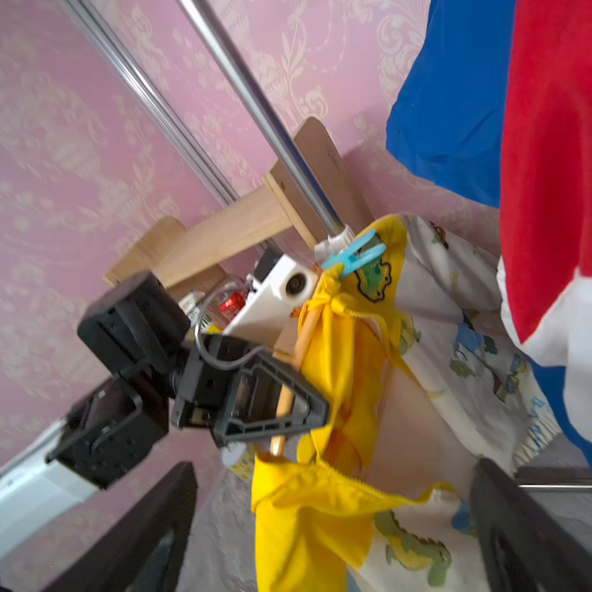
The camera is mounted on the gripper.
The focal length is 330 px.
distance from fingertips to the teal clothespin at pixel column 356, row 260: 19.5 cm
